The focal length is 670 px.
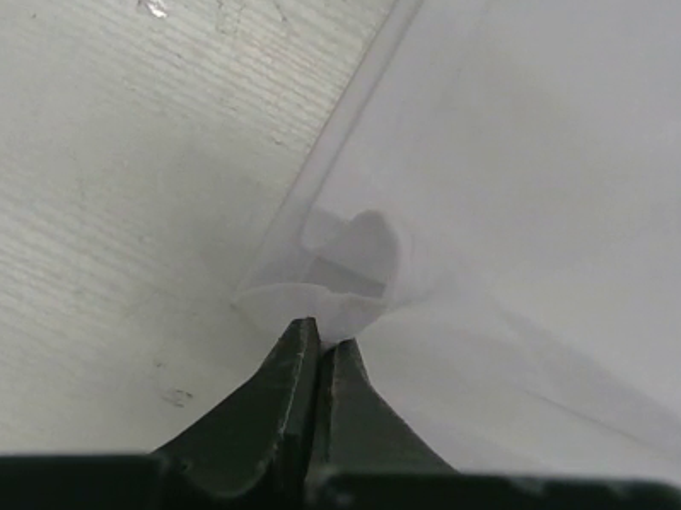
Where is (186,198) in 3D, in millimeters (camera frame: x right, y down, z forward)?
(-47, -17, 205)

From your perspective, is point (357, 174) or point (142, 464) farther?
point (357, 174)

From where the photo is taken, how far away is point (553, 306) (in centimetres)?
23.2

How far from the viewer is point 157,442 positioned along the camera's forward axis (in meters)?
0.22

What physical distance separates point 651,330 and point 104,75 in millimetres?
202

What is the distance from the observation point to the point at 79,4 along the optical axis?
190 mm

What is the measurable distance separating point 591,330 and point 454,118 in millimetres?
90

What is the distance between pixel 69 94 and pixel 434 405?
15.3 cm

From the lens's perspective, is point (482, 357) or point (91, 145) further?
point (482, 357)

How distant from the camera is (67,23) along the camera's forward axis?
190 mm

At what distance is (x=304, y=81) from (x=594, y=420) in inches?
6.24

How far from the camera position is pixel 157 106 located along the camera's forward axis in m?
0.20

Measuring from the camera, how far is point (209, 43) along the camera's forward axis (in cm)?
19.7

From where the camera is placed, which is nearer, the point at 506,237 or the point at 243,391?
the point at 243,391

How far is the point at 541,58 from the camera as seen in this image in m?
0.21

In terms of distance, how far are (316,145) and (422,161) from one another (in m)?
0.03

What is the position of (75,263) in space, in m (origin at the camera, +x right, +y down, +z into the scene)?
(-0.080, 0.003, 0.203)

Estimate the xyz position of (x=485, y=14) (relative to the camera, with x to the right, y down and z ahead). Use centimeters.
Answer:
(4.5, -7.5, 20.9)

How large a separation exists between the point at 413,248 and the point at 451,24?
71 mm

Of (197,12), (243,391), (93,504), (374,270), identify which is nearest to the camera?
(93,504)

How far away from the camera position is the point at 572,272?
23.0 cm

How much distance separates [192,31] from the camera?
0.20 m

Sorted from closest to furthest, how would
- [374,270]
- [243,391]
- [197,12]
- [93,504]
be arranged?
1. [93,504]
2. [243,391]
3. [197,12]
4. [374,270]
